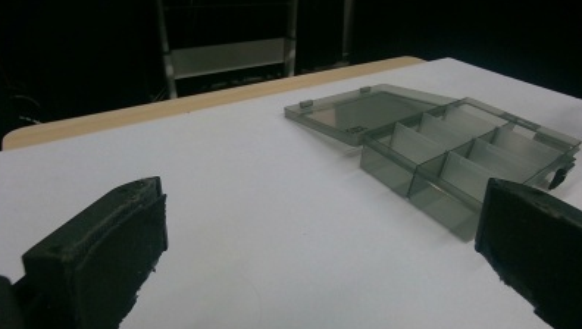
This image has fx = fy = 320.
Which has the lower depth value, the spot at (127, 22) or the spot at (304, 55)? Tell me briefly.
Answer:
The spot at (127, 22), it seems.
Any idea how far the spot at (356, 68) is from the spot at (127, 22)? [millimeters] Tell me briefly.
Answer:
Around 1001 millimetres, point to point.
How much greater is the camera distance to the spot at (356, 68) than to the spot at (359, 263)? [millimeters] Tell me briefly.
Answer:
Close to 408 millimetres.
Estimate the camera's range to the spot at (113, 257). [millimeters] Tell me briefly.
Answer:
Somewhere near 63 millimetres.
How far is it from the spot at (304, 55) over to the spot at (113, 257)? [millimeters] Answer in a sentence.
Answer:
The distance is about 2261 millimetres.
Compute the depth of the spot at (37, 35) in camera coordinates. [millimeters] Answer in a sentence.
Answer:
The depth is 1125 millimetres.
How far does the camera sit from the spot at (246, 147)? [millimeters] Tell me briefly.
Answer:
Maybe 359 millimetres.
